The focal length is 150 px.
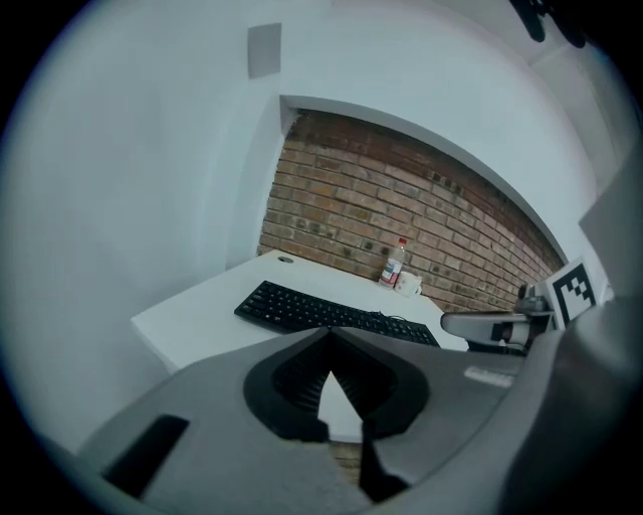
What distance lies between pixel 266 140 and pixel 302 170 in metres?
0.197

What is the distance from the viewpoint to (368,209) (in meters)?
0.624

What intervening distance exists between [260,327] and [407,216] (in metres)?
0.676

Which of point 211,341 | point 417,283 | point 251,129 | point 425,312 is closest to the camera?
point 211,341

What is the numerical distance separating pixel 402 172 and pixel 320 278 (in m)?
0.572

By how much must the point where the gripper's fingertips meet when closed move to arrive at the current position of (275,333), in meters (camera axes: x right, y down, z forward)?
(-0.091, 0.077, 0.125)

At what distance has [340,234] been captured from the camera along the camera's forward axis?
2.154 ft

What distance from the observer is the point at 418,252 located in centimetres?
63.8

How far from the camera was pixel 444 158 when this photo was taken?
20.91 inches

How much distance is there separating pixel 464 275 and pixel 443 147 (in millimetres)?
631

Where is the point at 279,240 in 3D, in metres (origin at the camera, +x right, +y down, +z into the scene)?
(-0.209, -0.074, 0.687)

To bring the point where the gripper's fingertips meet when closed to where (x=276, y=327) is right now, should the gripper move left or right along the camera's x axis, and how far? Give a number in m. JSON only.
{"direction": "left", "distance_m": 0.087}

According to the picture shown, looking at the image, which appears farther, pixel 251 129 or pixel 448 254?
pixel 448 254

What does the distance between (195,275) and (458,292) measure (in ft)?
4.155

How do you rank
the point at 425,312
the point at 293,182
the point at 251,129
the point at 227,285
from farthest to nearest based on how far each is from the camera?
the point at 293,182
the point at 425,312
the point at 251,129
the point at 227,285

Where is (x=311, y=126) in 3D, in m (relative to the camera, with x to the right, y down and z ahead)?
(-0.059, -0.596, 0.567)

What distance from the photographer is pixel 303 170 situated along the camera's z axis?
0.615 m

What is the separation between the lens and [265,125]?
44.8cm

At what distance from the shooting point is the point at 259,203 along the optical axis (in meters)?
0.617

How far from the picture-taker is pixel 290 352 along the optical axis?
0.072m

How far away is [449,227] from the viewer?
59.9cm

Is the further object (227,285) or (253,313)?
(227,285)

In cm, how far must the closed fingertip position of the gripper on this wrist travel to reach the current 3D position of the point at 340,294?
35.9

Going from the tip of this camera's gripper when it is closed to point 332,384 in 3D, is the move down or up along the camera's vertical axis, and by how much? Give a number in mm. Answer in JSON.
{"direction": "down", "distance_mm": 123}

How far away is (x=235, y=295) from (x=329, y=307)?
0.674 ft

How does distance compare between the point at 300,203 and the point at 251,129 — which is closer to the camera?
the point at 251,129

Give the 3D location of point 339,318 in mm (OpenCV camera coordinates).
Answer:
(29, 126, 296)
